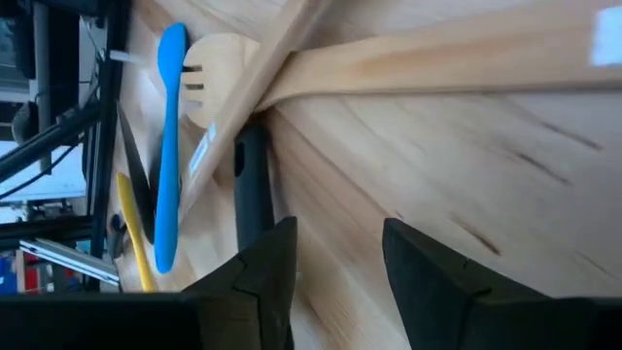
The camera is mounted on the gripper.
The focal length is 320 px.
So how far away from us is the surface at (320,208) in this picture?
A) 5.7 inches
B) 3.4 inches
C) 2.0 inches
A)
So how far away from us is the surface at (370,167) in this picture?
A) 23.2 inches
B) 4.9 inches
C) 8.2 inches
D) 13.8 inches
B)
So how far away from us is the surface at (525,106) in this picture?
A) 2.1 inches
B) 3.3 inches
B)
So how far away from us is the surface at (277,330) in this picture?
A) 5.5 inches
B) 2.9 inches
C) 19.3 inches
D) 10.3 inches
B)
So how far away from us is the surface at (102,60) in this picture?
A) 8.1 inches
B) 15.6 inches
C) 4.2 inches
B)
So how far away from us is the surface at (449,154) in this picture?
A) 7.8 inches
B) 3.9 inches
B)
